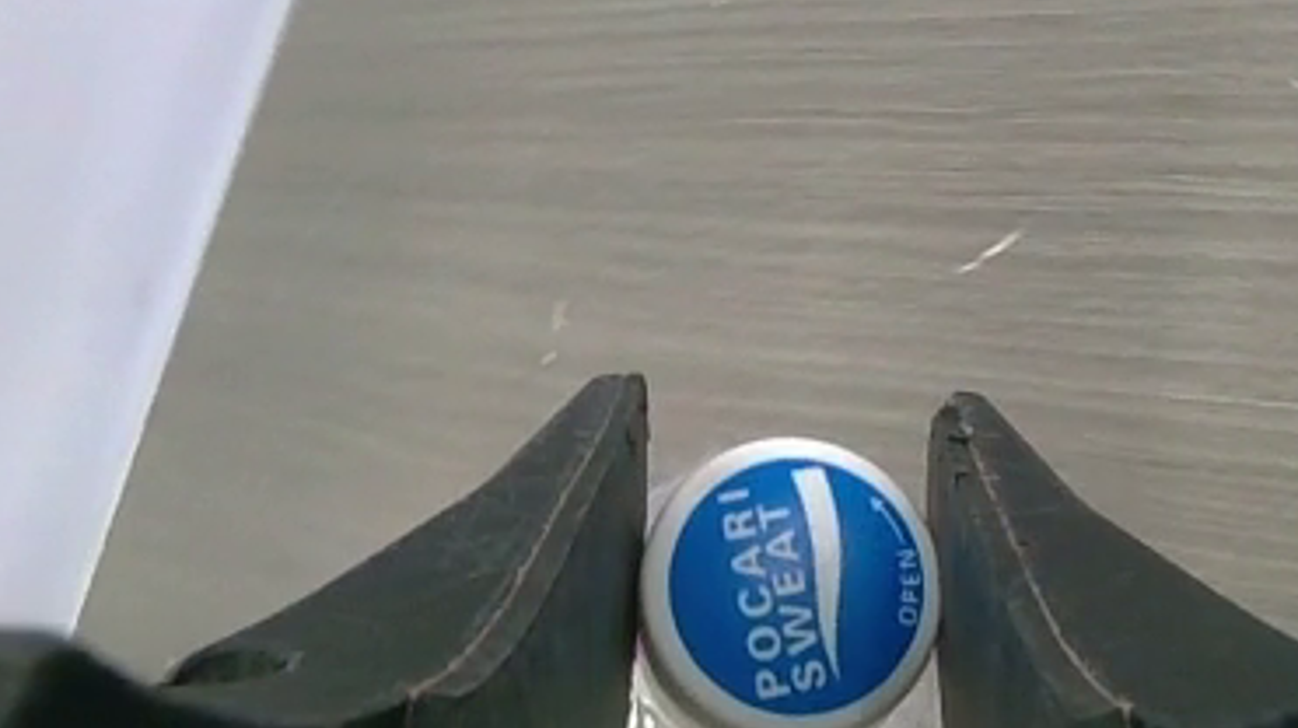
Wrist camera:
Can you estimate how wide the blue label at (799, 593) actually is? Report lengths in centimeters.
2.4 centimeters
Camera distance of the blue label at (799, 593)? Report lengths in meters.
0.127 meters
